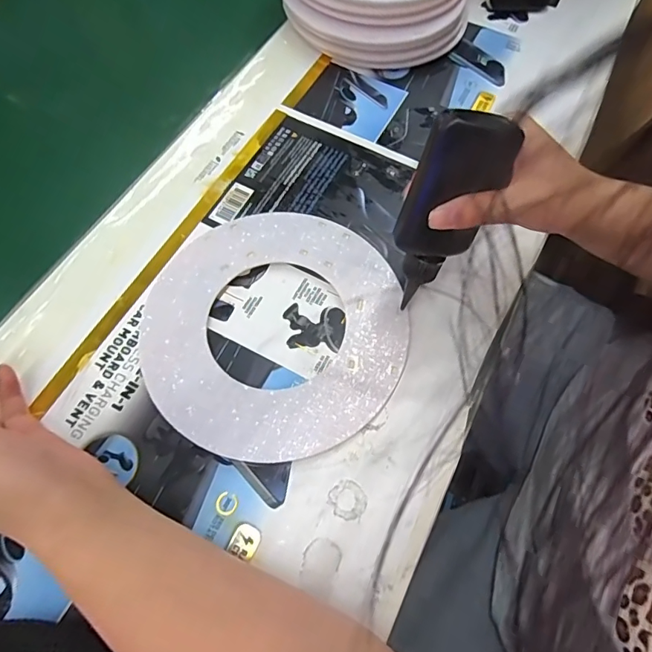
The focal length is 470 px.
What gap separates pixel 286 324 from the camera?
14.34 inches

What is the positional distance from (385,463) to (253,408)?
0.098 m

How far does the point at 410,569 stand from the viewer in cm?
30.3

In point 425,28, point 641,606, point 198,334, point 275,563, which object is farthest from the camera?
point 425,28

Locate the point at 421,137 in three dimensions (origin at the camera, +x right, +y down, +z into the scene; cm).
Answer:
(9.2, -18.1, 43.5)

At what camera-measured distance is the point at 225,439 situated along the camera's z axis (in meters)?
0.324

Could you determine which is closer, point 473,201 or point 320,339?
point 473,201

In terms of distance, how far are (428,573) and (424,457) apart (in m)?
0.219

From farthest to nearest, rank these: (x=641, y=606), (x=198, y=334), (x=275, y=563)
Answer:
1. (x=198, y=334)
2. (x=275, y=563)
3. (x=641, y=606)

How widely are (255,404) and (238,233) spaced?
0.141 meters

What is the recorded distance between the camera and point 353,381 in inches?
13.32

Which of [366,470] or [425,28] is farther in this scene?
[425,28]

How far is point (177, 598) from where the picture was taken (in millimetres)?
241

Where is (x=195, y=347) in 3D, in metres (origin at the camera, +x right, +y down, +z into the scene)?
(-0.093, 0.015, 0.349)

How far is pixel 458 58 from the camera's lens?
475mm

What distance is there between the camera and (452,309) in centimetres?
35.4

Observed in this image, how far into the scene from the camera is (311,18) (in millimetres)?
442

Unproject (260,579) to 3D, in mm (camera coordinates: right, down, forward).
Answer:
(-35, 140, 275)

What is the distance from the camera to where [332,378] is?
33.9cm

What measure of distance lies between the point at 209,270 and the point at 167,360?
7.7 cm

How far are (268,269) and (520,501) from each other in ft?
1.118

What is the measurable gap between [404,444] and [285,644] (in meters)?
0.136

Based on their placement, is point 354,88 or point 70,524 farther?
point 354,88
